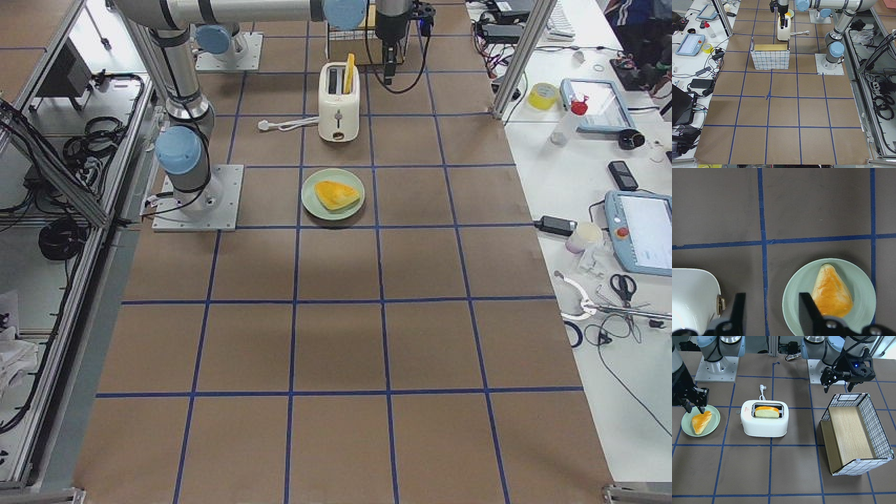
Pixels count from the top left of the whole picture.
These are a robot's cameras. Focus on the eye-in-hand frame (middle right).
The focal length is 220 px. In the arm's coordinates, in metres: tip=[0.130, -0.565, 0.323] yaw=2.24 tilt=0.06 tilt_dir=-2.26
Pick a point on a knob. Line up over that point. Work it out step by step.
Knob: at (720, 303)
Spot straight below the gripper: (763, 247)
Gap right in the image ≈ -0.089 m
Gap up in the image ≈ -0.107 m
Image right, in the arm's axes = (cos(yaw), sin(yaw)) = (cos(2.24), sin(2.24)) = (-0.620, 0.784)
Image up, in the arm's axes = (-sin(yaw), cos(yaw)) = (-0.784, -0.620)
Move = gap right · image right + gap up · image up = -0.089 · (-0.620, 0.784) + (-0.107) · (-0.784, -0.620) = (0.139, -0.003) m
Goal = tip + move = (0.130, -0.565) + (0.139, -0.003) = (0.269, -0.568) m
Length of the move = √(0.139² + (-0.003)²) = 0.139 m
Already lined up (within 0.02 m)? 0.139 ≥ 0.02, so no
